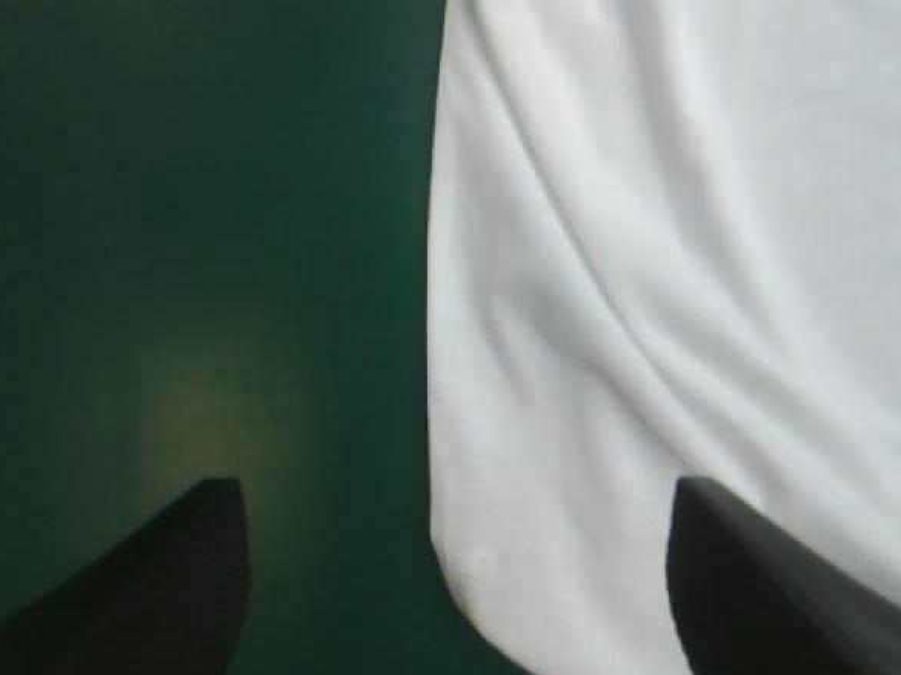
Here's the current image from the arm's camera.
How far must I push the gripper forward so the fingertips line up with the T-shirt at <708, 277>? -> 0.146 m
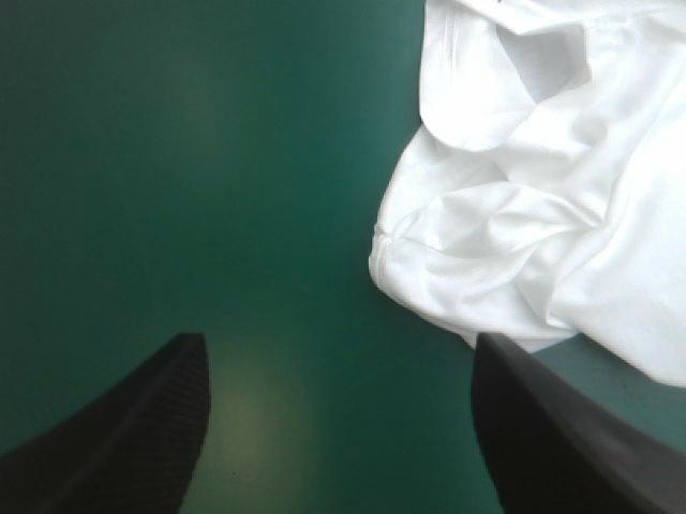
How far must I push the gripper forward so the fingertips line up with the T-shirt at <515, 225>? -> 0.181 m
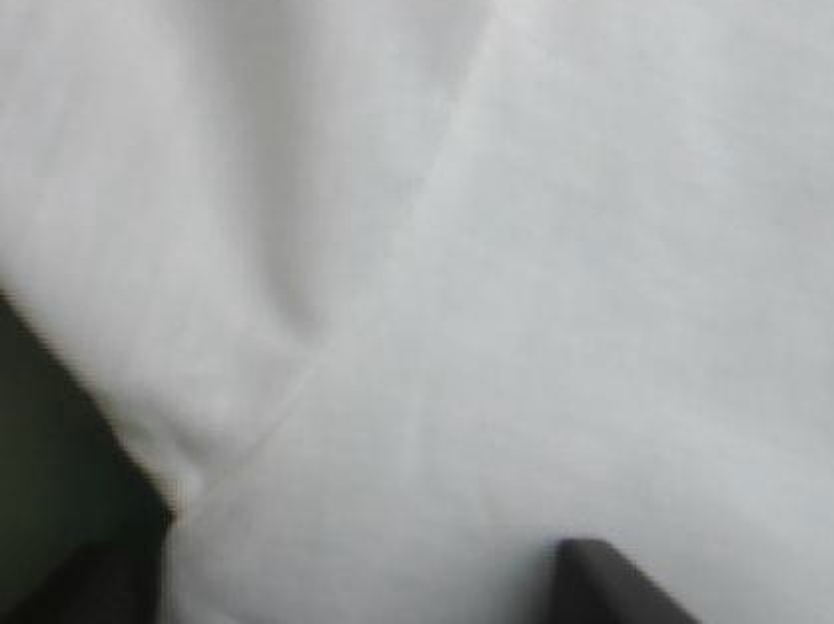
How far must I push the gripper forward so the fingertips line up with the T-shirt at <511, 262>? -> 0.013 m
